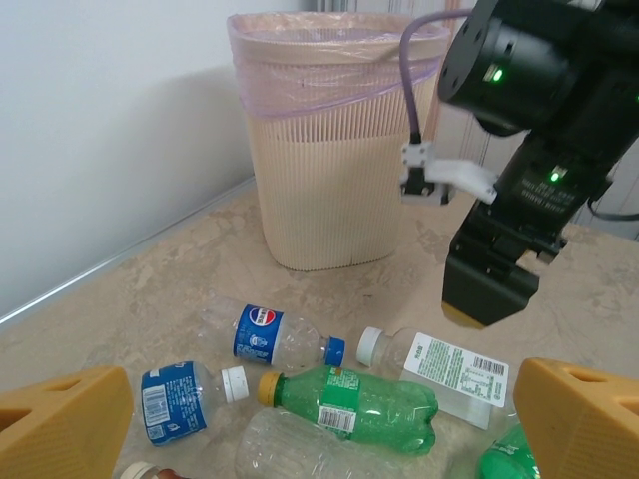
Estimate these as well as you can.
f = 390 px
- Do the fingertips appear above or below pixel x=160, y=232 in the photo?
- The fingertips appear below pixel x=160, y=232 in the photo.
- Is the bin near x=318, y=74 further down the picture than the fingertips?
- No.
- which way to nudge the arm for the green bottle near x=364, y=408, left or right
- Right, judging by the image.
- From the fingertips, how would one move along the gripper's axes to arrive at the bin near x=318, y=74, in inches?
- Looks like 0.0 inches to the left, 1.9 inches up and 13.6 inches forward.
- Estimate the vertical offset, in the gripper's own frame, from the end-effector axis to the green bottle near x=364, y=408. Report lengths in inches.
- 8.0 inches down in the wrist view.
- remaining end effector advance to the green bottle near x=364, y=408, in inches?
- Something like 6.4 inches.
